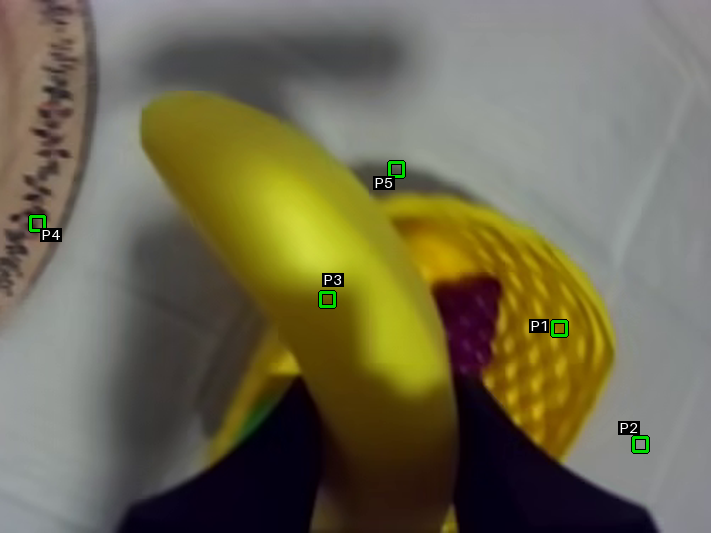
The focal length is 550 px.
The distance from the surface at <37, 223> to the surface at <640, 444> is 0.486 m.
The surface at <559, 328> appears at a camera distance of 0.306 m.
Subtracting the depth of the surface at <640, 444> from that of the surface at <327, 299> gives -0.319 m.
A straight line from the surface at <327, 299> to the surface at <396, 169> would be 0.240 m long.
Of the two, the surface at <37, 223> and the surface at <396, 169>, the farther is the surface at <396, 169>.
